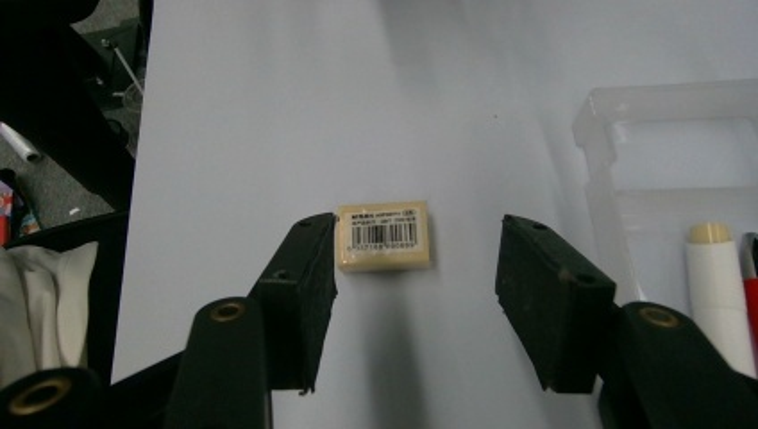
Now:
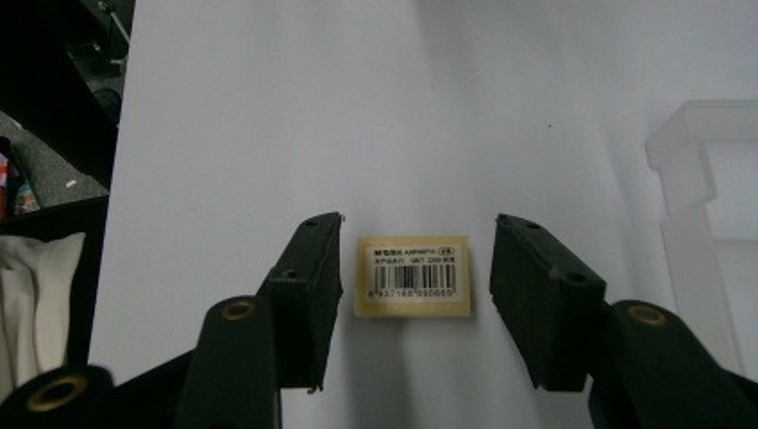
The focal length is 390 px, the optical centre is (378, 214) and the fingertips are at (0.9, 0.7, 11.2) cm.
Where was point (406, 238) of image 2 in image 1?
[377, 204]
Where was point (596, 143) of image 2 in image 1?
[532, 128]
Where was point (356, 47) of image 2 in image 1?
[336, 58]
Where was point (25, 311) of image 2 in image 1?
[48, 307]
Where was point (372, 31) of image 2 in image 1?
[349, 44]
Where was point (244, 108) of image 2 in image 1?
[244, 113]
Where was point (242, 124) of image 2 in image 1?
[242, 126]
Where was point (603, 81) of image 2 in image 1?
[536, 78]
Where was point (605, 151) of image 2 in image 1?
[540, 134]
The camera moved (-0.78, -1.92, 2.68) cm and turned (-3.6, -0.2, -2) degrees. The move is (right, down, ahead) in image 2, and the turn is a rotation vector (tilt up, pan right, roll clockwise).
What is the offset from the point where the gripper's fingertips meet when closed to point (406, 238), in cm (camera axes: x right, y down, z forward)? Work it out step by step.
Match in image 1: (377, 204)
Lens distortion: small
With the camera's turn undone = (377, 204) rotated by (3.6, 0.2, 2) degrees = (379, 179)
Disparity in y = 179 − 238 = -59 px
Pixels from centre = 179 − 214 = -35 px
Depth = (focal length × move down − pixels from centre × move ahead) / disparity = (390 × (-1.92) − (-35) × 2.68) / (-59) = (-748.8 − (-93.8)) / (-59) = -655 / (-59) = 11.1 cm
Right of the camera = (x − centre x) × depth / focal length = (406 − 378) × 11.1 / 390 = 0.8 cm
Down from the camera = (y − centre y) × depth / focal length = (238 − 214) × 11.1 / 390 = 0.7 cm
Offset = (right, down, depth) − fingertips = (0.8, 0.7, 11.1) − (0.9, 0.7, 11.2) = (-0.1, 0.0, -0.1) cm
Between the fingers? yes
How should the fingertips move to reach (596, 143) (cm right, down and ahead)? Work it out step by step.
Match in image 1: (532, 128)
Lens distortion: small
With the camera's turn undone = (532, 128) rotated by (3.6, 0.2, 2) degrees = (539, 107)
Disparity in x = 539 − 596 = -57 px
Pixels from centre = 539 − 378 = 161 px
Depth = (focal length × move right − pixels from centre × move ahead) / disparity = (390 × (-0.78) − 161 × 2.68) / (-57) = (-304.2 − 431.48) / (-57) = -735.68 / (-57) = 12.9 cm
Right of the camera = (x − centre x) × depth / focal length = (596 − 378) × 12.9 / 390 = 7.2 cm
Down from the camera = (y − centre y) × depth / focal length = (143 − 214) × 12.9 / 390 = -2.3 cm
Offset = (right, down, depth) − fingertips = (7.2, -2.3, 12.9) − (0.9, 0.7, 11.2) = (6.3, -3.0, 1.7) cm
Between the fingers? no
